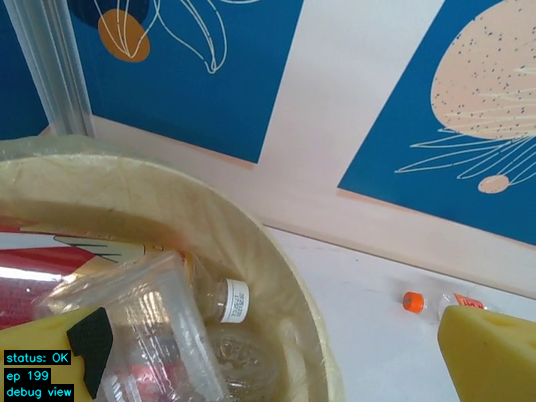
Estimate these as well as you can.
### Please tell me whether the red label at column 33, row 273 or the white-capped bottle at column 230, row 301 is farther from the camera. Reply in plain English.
The white-capped bottle sits farther back.

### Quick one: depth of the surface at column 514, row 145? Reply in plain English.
391 mm.

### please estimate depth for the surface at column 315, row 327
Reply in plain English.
It's roughly 181 mm from the lens.

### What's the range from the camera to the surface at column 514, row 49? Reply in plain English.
Roughly 314 mm from the viewpoint.

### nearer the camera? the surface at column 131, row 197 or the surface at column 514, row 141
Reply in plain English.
Pretty sure it's the surface at column 131, row 197.

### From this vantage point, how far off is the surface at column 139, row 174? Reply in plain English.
Looks like 227 mm.

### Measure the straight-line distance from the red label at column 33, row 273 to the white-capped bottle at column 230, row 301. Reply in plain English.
Roughly 117 mm.

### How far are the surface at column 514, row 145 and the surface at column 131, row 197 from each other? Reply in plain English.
About 427 mm, straight-line.

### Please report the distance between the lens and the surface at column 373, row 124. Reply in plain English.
403 mm, roughly.

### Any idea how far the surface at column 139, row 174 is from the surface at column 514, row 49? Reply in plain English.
Estimated: 360 mm.

